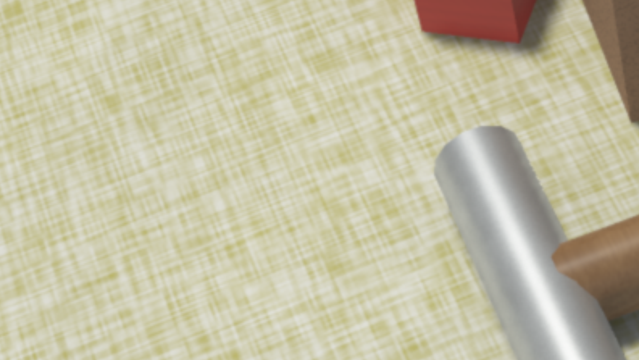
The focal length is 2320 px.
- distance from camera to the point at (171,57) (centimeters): 74.1
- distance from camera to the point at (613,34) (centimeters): 66.4
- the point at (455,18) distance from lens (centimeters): 71.4
